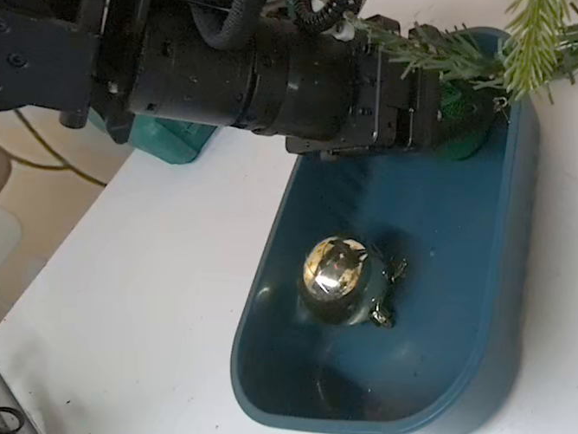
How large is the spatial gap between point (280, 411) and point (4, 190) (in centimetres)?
54.2

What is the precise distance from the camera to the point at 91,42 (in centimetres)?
27.3

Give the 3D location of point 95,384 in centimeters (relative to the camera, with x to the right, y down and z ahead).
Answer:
(-15.1, 13.1, 57.0)

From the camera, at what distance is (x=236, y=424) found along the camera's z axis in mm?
436

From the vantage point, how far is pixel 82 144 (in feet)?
2.65

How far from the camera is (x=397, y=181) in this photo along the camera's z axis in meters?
0.44

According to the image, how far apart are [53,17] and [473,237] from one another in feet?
0.82

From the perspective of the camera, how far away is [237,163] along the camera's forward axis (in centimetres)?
60.8

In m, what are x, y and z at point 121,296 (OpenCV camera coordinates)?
(-0.143, 0.068, 0.616)

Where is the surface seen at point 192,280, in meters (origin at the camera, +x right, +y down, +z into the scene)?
(-0.074, 0.050, 0.557)

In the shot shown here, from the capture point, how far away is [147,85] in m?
0.28

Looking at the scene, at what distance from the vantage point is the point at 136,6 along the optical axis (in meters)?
0.27

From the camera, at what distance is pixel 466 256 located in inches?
14.31

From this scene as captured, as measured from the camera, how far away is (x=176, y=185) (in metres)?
0.66
